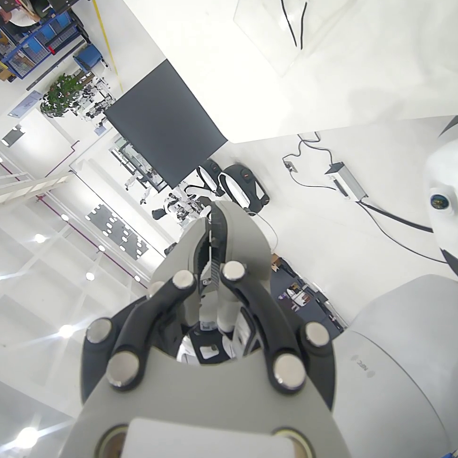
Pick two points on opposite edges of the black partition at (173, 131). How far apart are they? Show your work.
Actual span ≈ 77.4 cm
Edges: (134, 86), (201, 164)
Span in pixels = √((201 − 134)² + (164 − 86)²) = 103 px
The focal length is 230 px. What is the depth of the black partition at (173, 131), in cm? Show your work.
Depth = focal length × actual span / span in pixels = 230 × 77.4 / 103 = 172.8 cm
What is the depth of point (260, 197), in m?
3.019
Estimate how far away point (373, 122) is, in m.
0.265
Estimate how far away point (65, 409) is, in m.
3.394
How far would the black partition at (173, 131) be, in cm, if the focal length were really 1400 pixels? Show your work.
Depth = focal length × actual span / span in pixels = 1400 × 77.4 / 103 = 1052.0 cm
